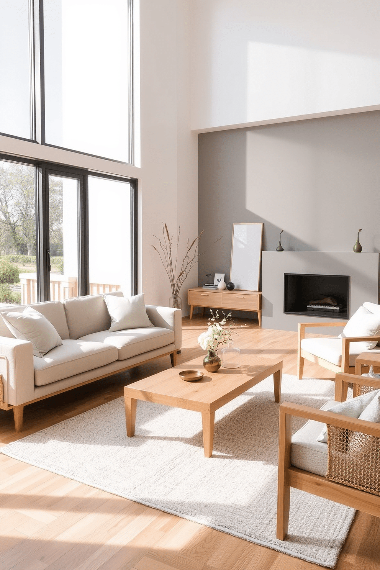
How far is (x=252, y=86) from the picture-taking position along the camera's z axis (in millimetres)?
7316

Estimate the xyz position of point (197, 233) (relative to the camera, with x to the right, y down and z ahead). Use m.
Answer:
(0.14, -0.95, 8.40)

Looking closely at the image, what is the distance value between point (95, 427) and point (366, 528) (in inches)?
75.4

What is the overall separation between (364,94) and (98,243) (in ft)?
14.3

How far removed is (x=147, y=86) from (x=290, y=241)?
3.33 m

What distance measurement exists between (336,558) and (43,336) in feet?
8.61

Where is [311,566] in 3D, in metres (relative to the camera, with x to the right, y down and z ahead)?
(0.51, 1.17, 1.88)

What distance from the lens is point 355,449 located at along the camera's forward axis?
72.3 inches

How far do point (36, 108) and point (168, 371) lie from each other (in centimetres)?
354

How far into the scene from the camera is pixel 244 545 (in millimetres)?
2004

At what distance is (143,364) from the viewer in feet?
16.5

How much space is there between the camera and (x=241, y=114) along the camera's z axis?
7.45 m

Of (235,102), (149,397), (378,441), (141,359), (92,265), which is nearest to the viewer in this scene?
(378,441)

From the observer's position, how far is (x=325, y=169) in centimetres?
704

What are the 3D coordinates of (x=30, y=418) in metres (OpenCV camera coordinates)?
(-1.23, 1.03, 3.48)

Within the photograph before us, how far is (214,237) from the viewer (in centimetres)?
822

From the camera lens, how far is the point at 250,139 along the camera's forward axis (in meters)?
7.69

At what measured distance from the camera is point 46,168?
5.30 metres

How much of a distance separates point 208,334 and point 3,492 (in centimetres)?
167

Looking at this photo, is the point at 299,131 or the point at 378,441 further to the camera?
the point at 299,131

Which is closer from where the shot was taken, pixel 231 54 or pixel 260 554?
pixel 260 554

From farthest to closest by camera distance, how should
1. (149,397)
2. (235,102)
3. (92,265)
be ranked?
(235,102) > (92,265) > (149,397)

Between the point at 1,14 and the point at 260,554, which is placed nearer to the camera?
the point at 260,554
